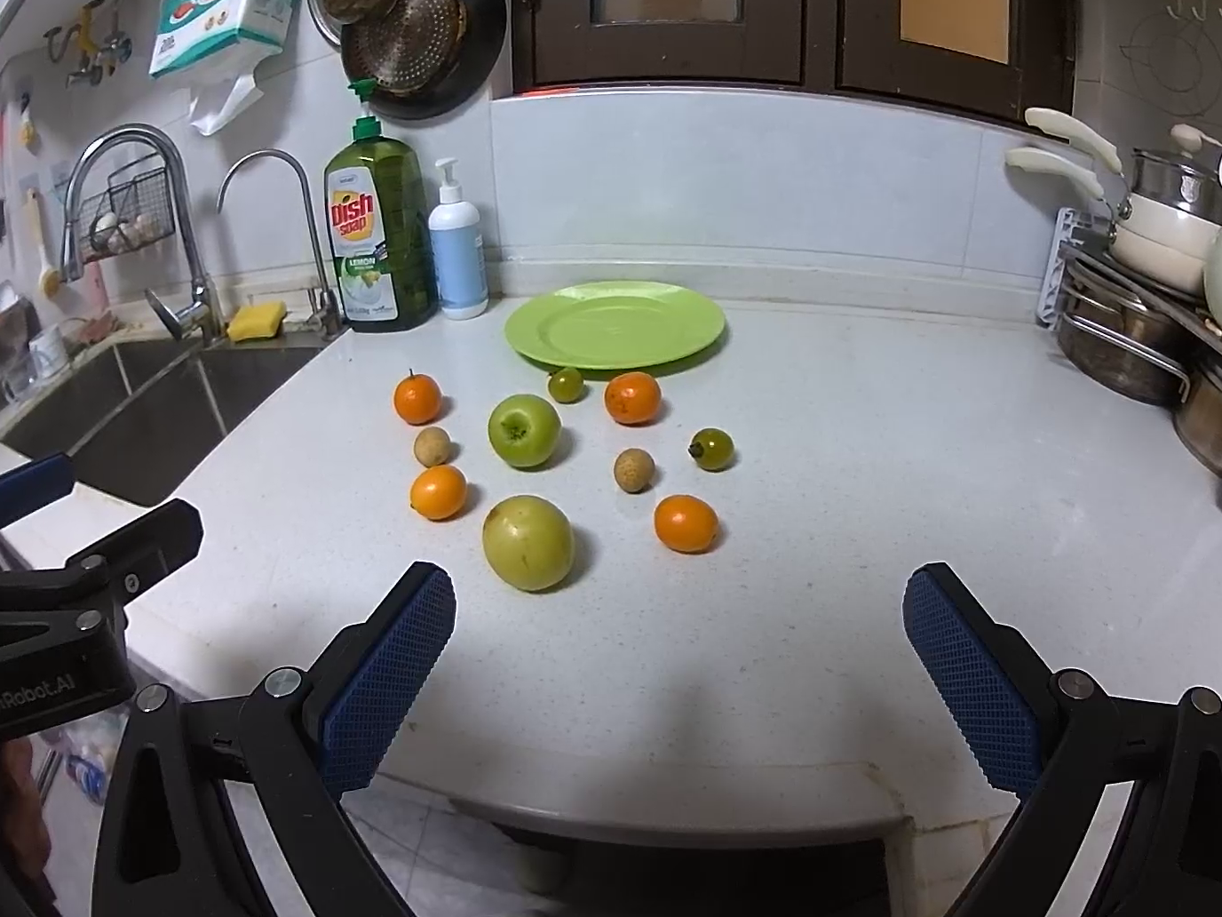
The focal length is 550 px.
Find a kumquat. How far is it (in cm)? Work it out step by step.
Position in the image: (687, 522)
Opposite edges: (654, 524), (720, 524)
Apparent size = 720 - 654 = 66 px
Real size: about 3.7 cm
Depth = focal length * real size / apparent size = 550 * 3.7 / 66 = 30.8 cm
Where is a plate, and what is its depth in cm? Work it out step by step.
Position in the image: (614, 325)
Opposite edges: (508, 342), (725, 315)
Apparent size = sqrt((725 - 508)^2 + (342 - 315)^2) = 219 px
Real size: about 21.8 cm
Depth = focal length * real size / apparent size = 550 * 21.8 / 219 = 54.7 cm
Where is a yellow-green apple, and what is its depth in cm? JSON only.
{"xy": [527, 543], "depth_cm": 25.5}
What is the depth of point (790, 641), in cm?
24.9
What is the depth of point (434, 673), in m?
0.223
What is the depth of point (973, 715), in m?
0.073
